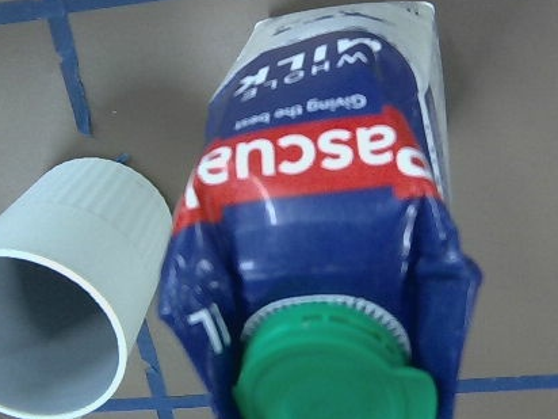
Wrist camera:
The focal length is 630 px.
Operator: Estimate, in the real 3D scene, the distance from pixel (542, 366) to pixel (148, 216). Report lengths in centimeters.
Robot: roughly 23.1cm
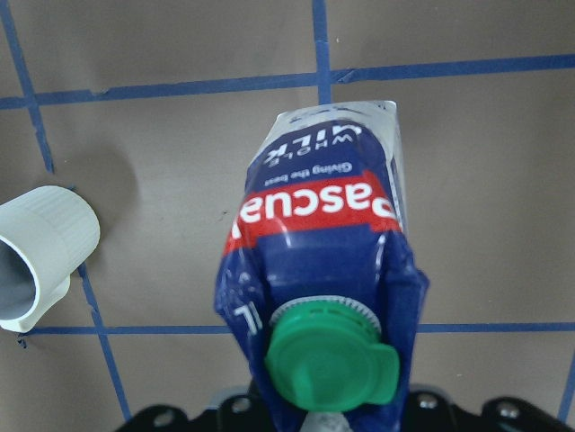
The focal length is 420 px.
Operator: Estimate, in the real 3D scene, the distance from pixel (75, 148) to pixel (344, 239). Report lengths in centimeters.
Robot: roughly 32.4cm
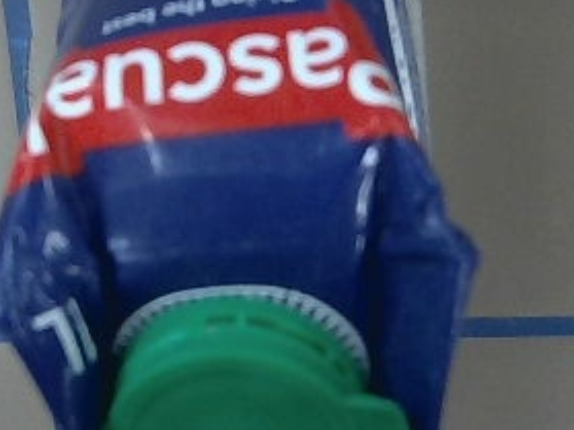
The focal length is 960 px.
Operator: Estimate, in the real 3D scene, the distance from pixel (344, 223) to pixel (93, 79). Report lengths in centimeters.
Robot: roughly 4.0cm
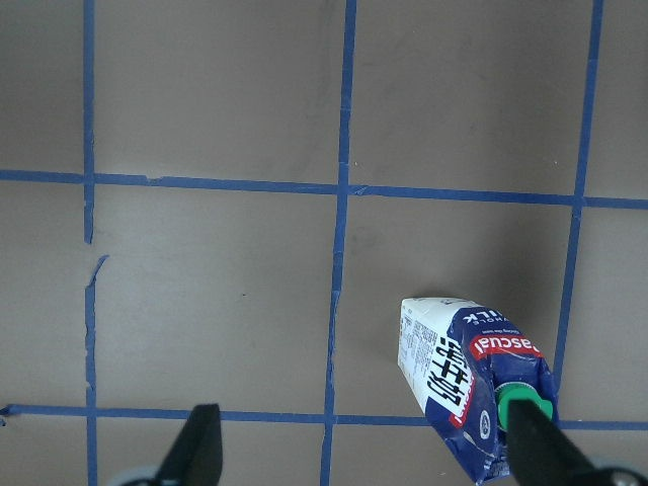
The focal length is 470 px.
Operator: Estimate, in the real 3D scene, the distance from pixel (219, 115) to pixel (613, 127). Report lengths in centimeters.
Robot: roughly 38.6cm
